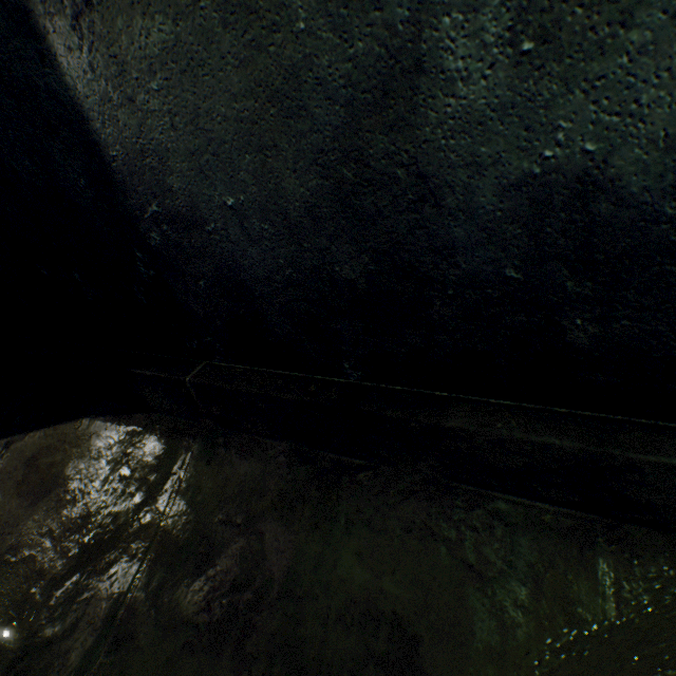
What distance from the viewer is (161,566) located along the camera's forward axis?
3.57ft

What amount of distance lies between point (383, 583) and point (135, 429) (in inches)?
43.8

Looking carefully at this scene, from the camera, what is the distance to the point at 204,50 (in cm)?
67

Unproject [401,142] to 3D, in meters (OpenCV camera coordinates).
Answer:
(0.12, -0.37, 0.63)

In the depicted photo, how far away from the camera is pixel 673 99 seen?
0.48 meters

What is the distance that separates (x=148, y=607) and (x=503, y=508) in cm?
109

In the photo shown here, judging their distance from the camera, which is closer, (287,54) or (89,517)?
(287,54)

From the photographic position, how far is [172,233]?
98cm

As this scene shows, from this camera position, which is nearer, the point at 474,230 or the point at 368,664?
the point at 474,230

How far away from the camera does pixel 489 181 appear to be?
614 mm

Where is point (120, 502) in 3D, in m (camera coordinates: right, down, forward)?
(-0.81, 0.61, 1.26)

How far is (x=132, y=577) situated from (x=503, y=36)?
5.37 ft

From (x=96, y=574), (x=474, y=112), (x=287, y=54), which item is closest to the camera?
(x=474, y=112)

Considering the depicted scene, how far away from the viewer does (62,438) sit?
59.5 inches

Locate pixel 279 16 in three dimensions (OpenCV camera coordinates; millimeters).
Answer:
(-103, -564, 593)

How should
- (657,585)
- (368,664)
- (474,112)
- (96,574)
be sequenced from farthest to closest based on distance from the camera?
(96,574) → (368,664) → (657,585) → (474,112)

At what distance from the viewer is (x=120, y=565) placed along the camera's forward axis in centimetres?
113

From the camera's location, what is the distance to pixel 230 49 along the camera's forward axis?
65cm

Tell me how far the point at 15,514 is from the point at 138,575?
0.74 metres

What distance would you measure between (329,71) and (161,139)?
0.46m

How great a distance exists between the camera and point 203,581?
1.02 m

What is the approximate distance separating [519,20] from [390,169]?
0.27 m

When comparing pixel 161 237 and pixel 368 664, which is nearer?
pixel 368 664
